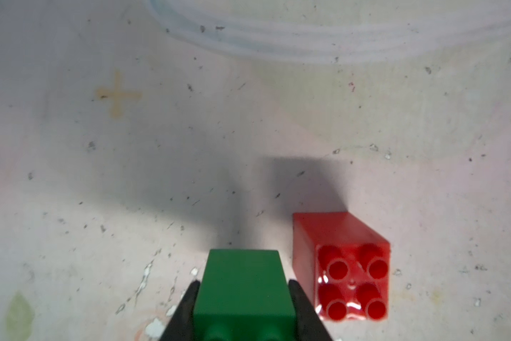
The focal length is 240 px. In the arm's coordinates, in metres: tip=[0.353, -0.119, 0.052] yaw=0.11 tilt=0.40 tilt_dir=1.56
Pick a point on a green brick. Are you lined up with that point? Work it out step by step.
Green brick: at (244, 288)
Spot straight below the gripper: (244, 283)
Offset right in the picture ≈ 0.000 m
Offset up in the picture ≈ 0.009 m (measured in the arm's xy plane; from this camera angle, the point appears below the landing spot)
Picture right, in the arm's axes = (cos(yaw), sin(yaw)) = (cos(0.11), sin(0.11)) = (0.994, 0.110)
Picture up, in the arm's axes = (-sin(yaw), cos(yaw)) = (-0.110, 0.994)
Move = offset right × picture right + offset up × picture up = 0.000 × (0.994, 0.110) + 0.009 × (-0.110, 0.994) = (-0.001, 0.009) m
Target = tip + move = (0.353, -0.119) + (-0.001, 0.009) = (0.352, -0.110) m
Distance to move = √((-0.001)² + 0.009²) = 0.009 m
Lined up (within 0.02 m)? 0.009 < 0.02, so yes
